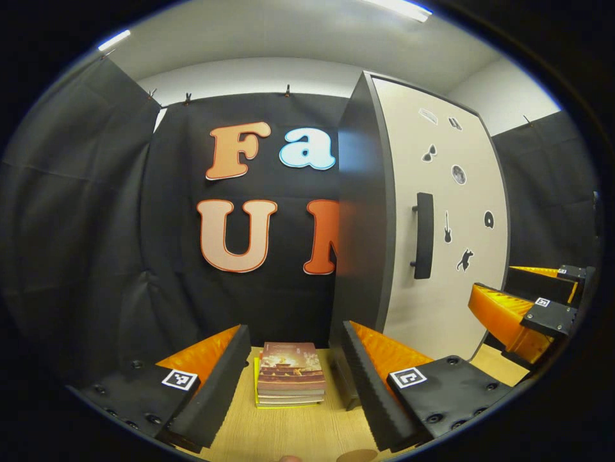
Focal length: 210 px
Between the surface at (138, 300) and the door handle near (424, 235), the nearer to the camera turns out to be the door handle near (424, 235).
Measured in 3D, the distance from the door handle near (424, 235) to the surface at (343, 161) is 0.457 m.
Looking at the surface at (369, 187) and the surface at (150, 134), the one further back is the surface at (150, 134).
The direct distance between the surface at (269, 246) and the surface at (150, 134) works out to 0.935 m.
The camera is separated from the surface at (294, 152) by 0.833 m.
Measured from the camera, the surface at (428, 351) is 0.325 m away.
